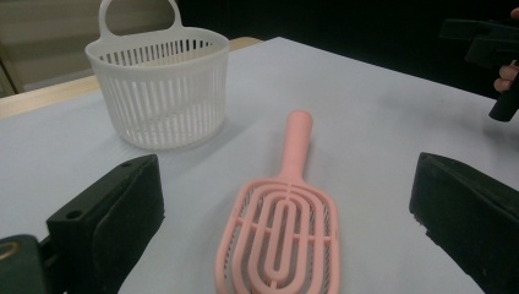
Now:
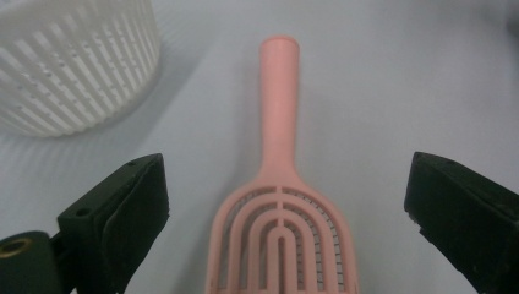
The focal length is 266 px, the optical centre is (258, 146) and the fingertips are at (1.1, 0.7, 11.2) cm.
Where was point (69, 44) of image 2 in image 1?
[174, 111]
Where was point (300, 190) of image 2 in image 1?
[305, 187]
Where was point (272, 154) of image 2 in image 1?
[287, 168]
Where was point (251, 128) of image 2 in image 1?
[276, 164]
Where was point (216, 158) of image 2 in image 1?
[248, 177]
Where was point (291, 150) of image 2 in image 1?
[302, 168]
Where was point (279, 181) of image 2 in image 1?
[290, 182]
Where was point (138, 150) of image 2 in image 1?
[193, 167]
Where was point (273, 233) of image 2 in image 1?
[281, 202]
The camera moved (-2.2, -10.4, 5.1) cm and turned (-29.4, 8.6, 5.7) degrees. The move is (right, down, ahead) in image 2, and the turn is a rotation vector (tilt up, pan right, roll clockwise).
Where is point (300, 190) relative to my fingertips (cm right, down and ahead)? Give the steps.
Match in image 1: (305, 187)
Lens distortion: small
Without the rotation = (305, 187) rotated by (29.4, -8.6, -5.7) degrees = (262, 43)
Shift in y = 43 - 190 = -147 px
Pixels from centre = 43 - 146 = -103 px
Depth = (focal length * move down - pixels from centre * move ahead) / shift = (266 * (-10.4) - (-103) * 5.1) / (-147) = (-2766.4 - (-525.3)) / (-147) = -2241.1 / (-147) = 15.2 cm
Right of the camera = (x - centre x) * depth / focal length = (300 - 258) * 15.2 / 266 = 2.4 cm
Down from the camera = (y - centre y) * depth / focal length = (190 - 146) * 15.2 / 266 = 2.5 cm
Offset = (right, down, depth) - fingertips = (2.4, 2.5, 15.2) - (1.1, 0.7, 11.2) = (1.3, 1.8, 4.0) cm
Between the fingers? no
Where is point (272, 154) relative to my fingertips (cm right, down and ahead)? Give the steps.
Match in image 1: (287, 168)
Lens distortion: small
Without the rotation = (287, 168) rotated by (29.4, -8.6, -5.7) degrees = (242, 23)
Shift in y = 23 - 154 = -131 px
Pixels from centre = 23 - 146 = -123 px
Depth = (focal length * move down - pixels from centre * move ahead) / shift = (266 * (-10.4) - (-123) * 5.1) / (-131) = (-2766.4 - (-627.3)) / (-131) = -2139.1 / (-131) = 16.3 cm
Right of the camera = (x - centre x) * depth / focal length = (272 - 258) * 16.3 / 266 = 0.9 cm
Down from the camera = (y - centre y) * depth / focal length = (154 - 146) * 16.3 / 266 = 0.5 cm
Offset = (right, down, depth) - fingertips = (0.9, 0.5, 16.3) - (1.1, 0.7, 11.2) = (-0.2, -0.2, 5.1) cm
Between the fingers? no
